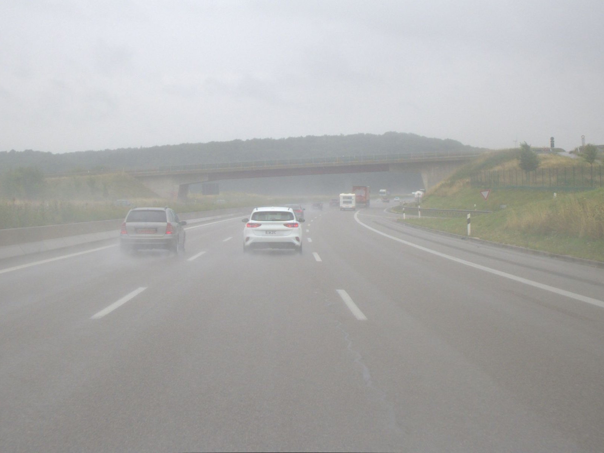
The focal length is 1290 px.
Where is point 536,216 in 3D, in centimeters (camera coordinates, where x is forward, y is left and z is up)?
(6215, -1125, 46)

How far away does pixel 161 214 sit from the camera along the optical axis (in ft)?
118

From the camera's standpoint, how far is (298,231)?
37.4 metres

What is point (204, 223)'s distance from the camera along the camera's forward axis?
3590 cm

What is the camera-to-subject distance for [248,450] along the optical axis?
8008mm

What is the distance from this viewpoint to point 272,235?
123 ft

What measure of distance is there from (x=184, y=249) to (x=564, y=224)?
23.5 m

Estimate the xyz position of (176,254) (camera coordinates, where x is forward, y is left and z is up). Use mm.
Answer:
(35863, 3479, -761)

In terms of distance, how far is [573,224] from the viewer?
52.7m

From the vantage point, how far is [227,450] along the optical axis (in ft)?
26.3

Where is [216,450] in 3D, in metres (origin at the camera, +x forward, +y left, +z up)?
(7.98, 0.52, -1.38)

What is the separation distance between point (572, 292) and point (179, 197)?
15935mm

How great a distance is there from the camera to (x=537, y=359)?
12.7m

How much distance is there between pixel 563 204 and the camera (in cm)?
6311

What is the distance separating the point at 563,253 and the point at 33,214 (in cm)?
1627
